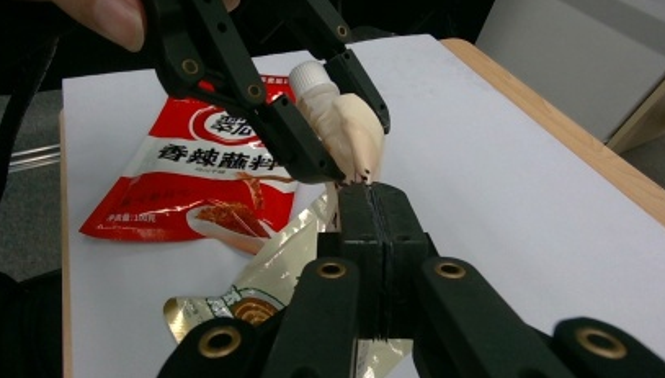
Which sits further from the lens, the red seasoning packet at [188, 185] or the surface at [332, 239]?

the red seasoning packet at [188, 185]

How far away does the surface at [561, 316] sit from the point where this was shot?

269 mm

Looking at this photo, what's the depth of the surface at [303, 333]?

55 mm

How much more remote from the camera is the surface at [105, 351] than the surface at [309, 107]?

65 mm

